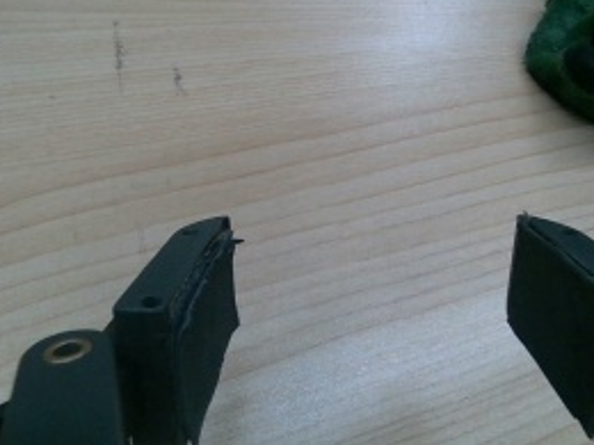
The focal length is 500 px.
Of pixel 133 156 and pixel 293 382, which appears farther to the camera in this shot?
pixel 133 156

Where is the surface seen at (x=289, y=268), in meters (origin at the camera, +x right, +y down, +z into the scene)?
(-0.002, 0.014, 0.154)

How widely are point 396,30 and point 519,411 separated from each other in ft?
0.540

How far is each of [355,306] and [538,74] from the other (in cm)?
13.7

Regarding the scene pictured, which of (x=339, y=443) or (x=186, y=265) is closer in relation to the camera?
(x=186, y=265)

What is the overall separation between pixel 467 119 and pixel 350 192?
0.062 metres

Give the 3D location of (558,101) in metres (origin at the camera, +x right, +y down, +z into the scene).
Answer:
(0.111, -0.051, 0.203)

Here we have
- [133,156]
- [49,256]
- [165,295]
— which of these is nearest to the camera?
[165,295]

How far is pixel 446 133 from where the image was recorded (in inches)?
7.45

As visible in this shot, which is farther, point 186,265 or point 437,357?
point 437,357

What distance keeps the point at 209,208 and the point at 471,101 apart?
0.115 m

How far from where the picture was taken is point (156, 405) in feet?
0.239

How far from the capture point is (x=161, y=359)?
71 millimetres

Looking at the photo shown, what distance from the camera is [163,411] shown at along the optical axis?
73 mm

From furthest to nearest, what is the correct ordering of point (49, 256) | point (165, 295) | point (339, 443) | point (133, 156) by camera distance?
point (133, 156), point (49, 256), point (339, 443), point (165, 295)

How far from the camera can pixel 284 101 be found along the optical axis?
0.631ft

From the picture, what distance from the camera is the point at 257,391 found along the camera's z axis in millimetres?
134

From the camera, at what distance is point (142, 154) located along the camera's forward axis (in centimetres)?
17.4

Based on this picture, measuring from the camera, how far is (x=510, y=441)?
5.12 inches

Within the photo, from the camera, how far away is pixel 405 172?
17.7cm

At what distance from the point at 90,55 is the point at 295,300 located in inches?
5.11

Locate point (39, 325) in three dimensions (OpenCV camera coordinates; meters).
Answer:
(-0.071, 0.028, 0.140)

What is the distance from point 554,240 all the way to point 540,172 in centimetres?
10.8
